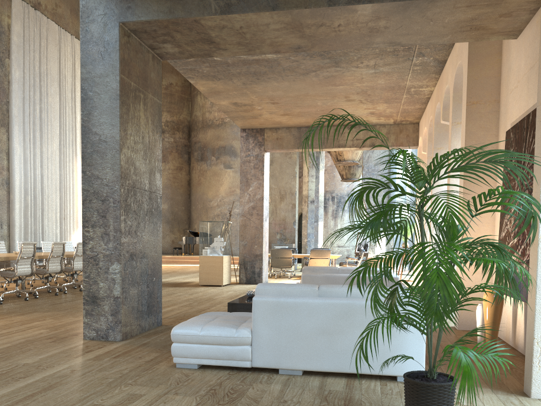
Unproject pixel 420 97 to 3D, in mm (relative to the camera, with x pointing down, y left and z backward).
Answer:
(-1981, -2858, -10321)

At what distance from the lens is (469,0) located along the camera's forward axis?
5.03 meters

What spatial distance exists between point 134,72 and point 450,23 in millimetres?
3301

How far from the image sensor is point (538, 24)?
5.17 meters

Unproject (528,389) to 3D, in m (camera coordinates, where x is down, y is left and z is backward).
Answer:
(1.31, -1.82, -3.54)

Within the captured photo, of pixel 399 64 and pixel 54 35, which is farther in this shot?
pixel 54 35

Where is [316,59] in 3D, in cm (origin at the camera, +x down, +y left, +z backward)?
(-216, -70, -834)

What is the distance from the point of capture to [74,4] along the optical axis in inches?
822

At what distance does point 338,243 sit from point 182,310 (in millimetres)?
18697

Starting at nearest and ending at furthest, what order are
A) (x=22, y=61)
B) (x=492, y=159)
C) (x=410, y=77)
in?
(x=492, y=159) → (x=410, y=77) → (x=22, y=61)

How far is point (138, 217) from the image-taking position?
19.1 feet

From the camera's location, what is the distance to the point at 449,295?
2725 millimetres

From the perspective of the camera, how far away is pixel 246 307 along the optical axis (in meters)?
5.76

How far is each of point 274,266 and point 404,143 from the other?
512 cm

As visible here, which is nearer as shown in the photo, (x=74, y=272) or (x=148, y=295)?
(x=148, y=295)

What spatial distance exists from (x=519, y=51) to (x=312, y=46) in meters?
2.19

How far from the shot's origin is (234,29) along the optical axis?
18.7ft

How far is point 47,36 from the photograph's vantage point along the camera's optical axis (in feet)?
61.4

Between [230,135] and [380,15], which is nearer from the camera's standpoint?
[380,15]

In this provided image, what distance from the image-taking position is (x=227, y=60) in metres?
8.39

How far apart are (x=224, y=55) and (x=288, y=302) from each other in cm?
353

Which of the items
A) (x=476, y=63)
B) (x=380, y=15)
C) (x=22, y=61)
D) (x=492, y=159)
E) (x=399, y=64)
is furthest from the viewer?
(x=22, y=61)

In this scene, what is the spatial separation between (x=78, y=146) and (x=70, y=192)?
1951mm
